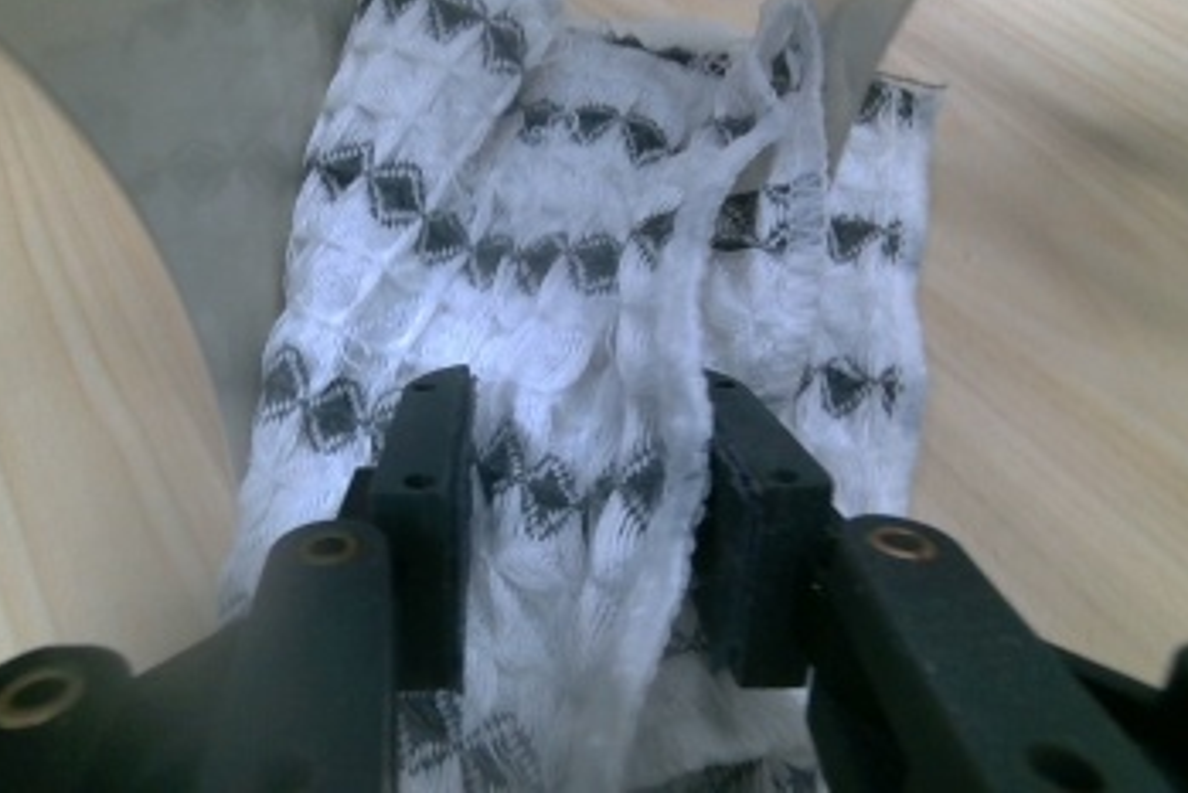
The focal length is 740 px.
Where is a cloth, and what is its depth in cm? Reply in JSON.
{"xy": [576, 229], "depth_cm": 13.0}
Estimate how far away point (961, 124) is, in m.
0.158
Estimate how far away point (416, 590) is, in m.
0.073
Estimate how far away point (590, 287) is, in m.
0.121
